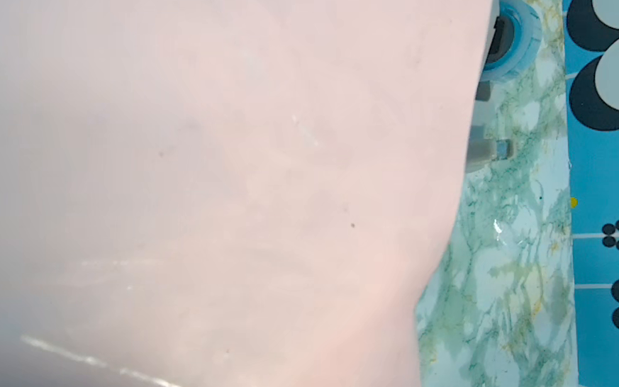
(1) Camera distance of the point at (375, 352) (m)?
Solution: Approx. 0.123 meters.
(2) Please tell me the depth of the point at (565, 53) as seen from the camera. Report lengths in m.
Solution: Approx. 0.560 meters.
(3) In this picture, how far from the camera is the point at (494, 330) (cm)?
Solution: Approx. 39.0 centimeters.
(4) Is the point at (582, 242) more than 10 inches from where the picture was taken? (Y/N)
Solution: Y.
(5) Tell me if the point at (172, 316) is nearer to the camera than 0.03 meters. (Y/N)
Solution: N.
